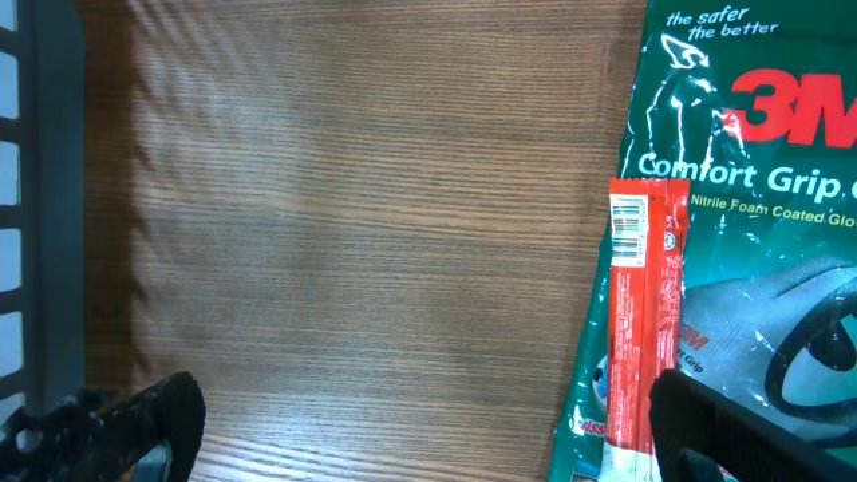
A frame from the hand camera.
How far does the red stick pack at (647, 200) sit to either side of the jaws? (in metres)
Probably 0.096 metres right.
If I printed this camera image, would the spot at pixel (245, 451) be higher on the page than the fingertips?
No.
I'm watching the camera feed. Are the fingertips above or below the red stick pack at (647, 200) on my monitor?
In the image, the fingertips are below the red stick pack at (647, 200).
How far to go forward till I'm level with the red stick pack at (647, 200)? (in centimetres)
10.9 centimetres ahead.
